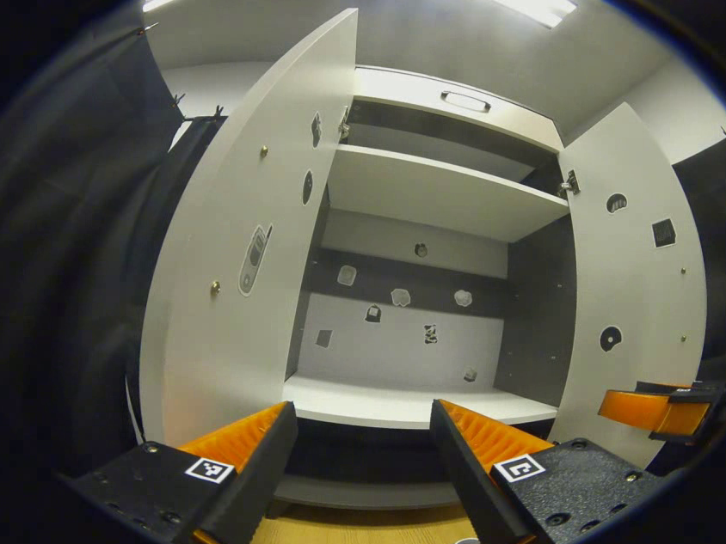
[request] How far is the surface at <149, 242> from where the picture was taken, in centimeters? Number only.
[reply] 65.9
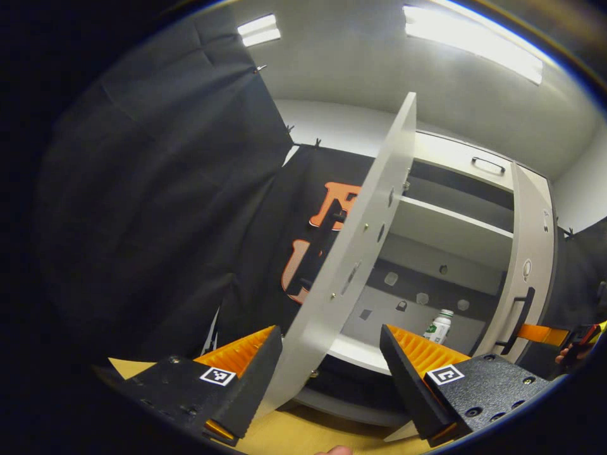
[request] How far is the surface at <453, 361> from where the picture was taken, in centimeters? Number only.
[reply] 6.1
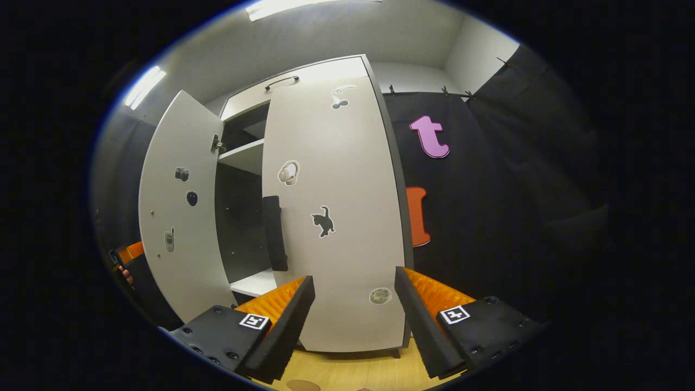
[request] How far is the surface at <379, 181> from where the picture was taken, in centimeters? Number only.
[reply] 30.7
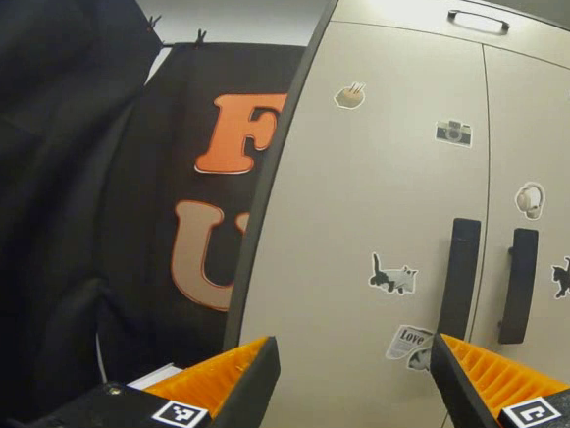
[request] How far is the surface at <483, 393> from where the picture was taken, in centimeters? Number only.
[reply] 7.8
